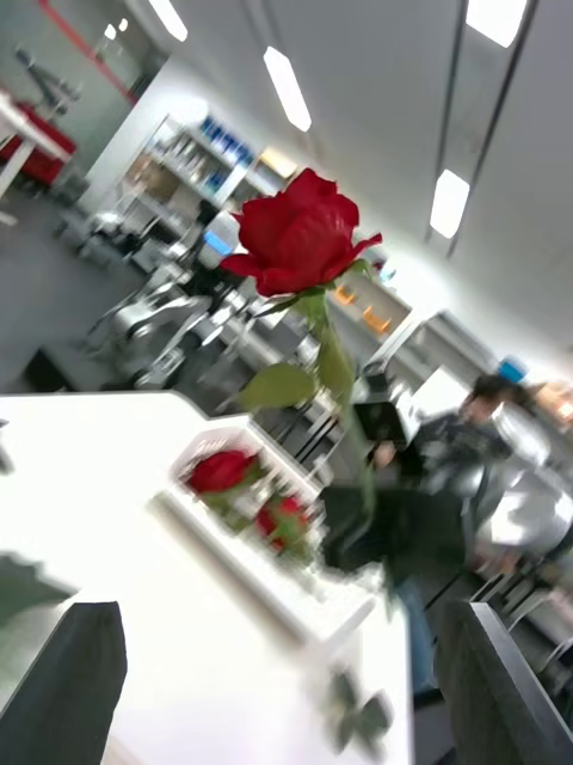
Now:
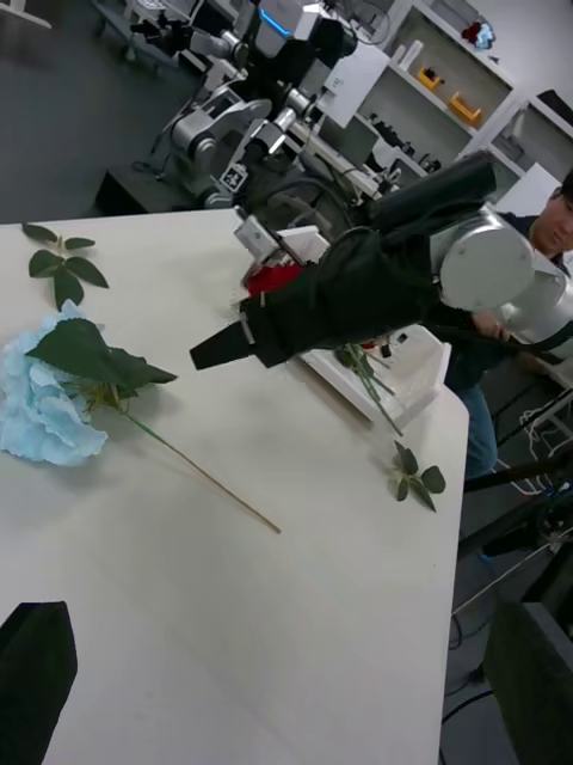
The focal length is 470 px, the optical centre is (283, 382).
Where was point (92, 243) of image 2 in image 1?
[6, 422]
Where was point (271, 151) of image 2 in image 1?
[205, 343]
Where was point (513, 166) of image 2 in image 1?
[419, 369]
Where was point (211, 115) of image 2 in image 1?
[152, 307]
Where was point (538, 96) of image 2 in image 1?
[431, 318]
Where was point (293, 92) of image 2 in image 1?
[229, 296]
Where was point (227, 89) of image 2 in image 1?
[169, 288]
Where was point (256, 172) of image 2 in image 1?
[189, 359]
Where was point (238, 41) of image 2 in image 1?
[184, 252]
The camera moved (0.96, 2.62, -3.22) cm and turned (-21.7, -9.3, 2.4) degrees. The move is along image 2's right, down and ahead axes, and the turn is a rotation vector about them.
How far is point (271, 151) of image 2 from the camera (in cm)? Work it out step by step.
Same point in image 1: (205, 343)
Lens distortion: small
With the camera's turn undone = (205, 343) rotated by (21.7, 9.3, -2.4) degrees = (273, 152)
Shift in x = 273 − 271 = 2 px, too small to triangulate
Depth ≈ 197.3 cm
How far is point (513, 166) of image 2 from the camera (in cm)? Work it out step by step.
Same point in image 1: (419, 369)
Lens distortion: small
With the camera's turn undone = (419, 369) rotated by (21.7, 9.3, -2.4) degrees = (520, 163)
Shift in x = 520 − 513 = 7 px, too small to triangulate
Depth ≈ 446.5 cm
